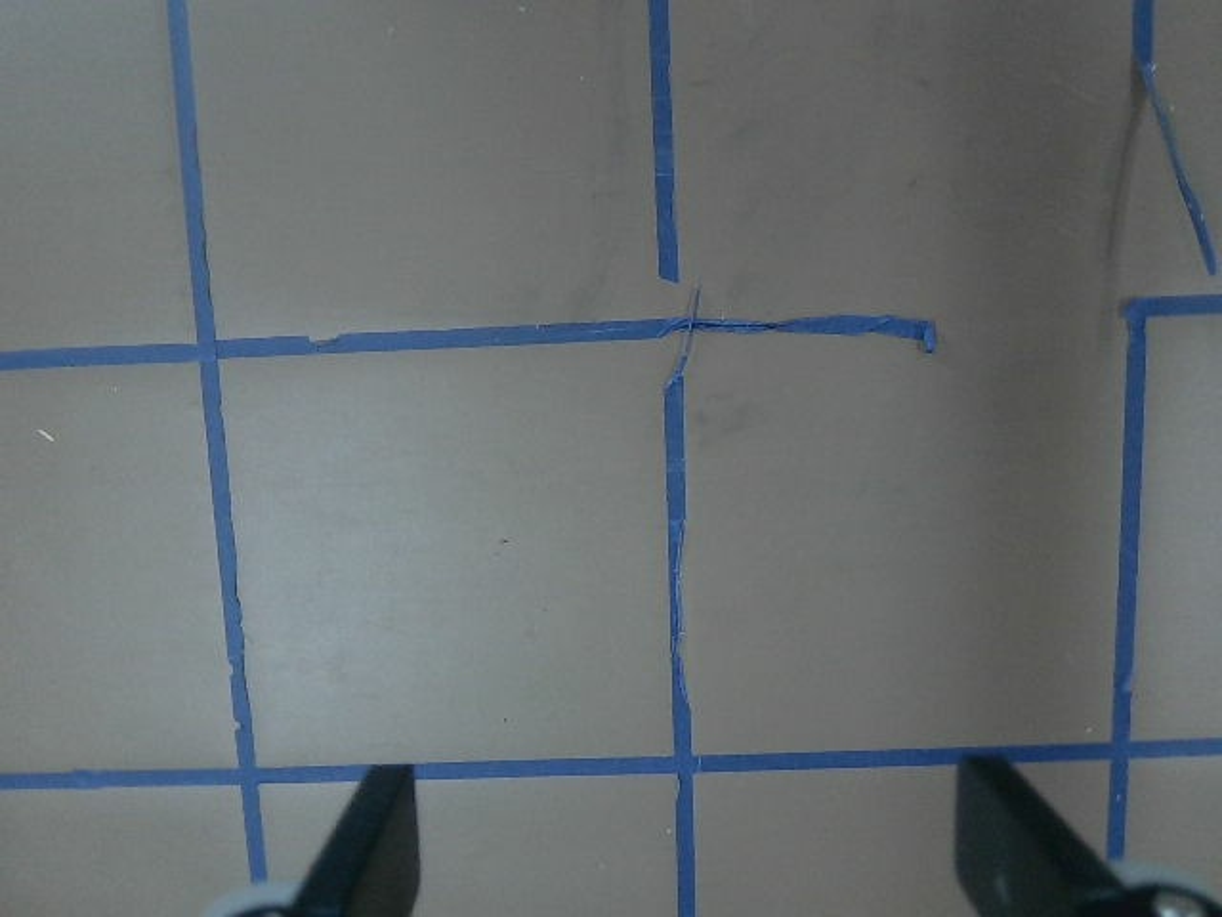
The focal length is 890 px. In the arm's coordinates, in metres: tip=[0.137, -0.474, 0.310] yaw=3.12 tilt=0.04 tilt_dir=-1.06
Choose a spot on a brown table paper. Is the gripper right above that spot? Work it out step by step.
Brown table paper: at (442, 556)
Where the gripper would land: (656, 530)
Gap right in the picture: about -0.116 m
Gap up in the picture: about -0.013 m
Picture right, in the arm's axes = (cos(yaw), sin(yaw)) = (cos(3.12), sin(3.12)) = (-1.000, 0.022)
Picture up, in the arm's axes = (-sin(yaw), cos(yaw)) = (-0.022, -1.000)
Move = gap right * picture right + gap up * picture up = -0.116 * (-1.000, 0.022) + (-0.013) * (-0.022, -1.000) = (0.116, 0.010) m
New position = tip + move = (0.137, -0.474) + (0.116, 0.010) = (0.253, -0.464) m
Length of the move = sqrt(0.116^2 + 0.010^2) = 0.116 m
Lined up (within 0.02 m)? 0.116 >= 0.02, so no
